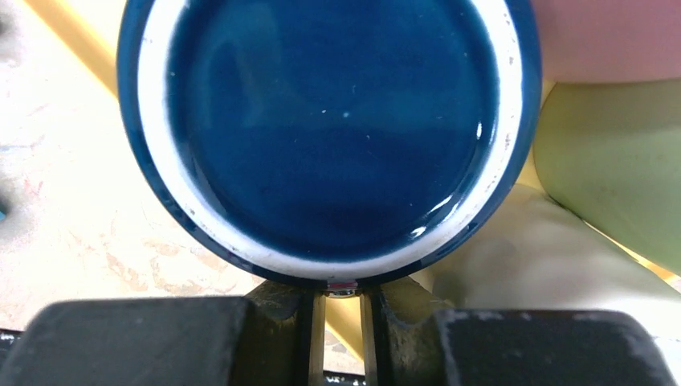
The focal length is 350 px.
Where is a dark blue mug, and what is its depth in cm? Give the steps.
Position in the image: (329, 121)
Opposite edges: (132, 147), (529, 147)
Size in the image = 529 - 132 = 397 px
Real size ≈ 9.0 cm
Distance from the camera = focal length * real size / size in the image = 350 * 9.0 / 397 = 7.9 cm
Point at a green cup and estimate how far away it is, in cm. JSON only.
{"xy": [618, 161], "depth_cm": 10.9}
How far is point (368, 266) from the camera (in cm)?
8.6
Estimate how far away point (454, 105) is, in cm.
7.7
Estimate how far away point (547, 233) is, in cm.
11.6
